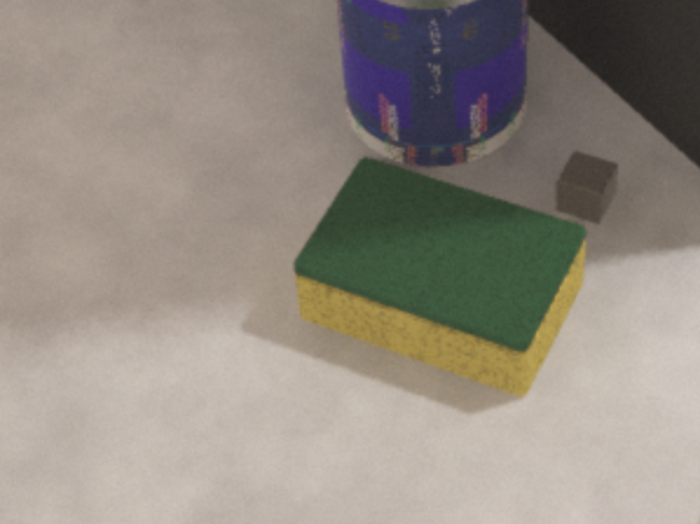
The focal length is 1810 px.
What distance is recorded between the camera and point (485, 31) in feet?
2.542

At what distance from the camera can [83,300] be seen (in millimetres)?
803

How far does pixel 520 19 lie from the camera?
0.794 metres

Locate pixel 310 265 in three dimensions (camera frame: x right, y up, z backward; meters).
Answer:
(-0.017, -0.001, -0.758)

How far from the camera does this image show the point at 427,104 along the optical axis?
801 millimetres

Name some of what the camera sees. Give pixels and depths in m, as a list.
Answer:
- sponge [441,274]: 0.751 m
- jar [431,17]: 0.764 m

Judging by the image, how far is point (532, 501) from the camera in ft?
2.374

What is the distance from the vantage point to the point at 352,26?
790mm

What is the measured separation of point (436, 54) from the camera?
30.59 inches

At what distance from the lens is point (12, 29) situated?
3.014 feet
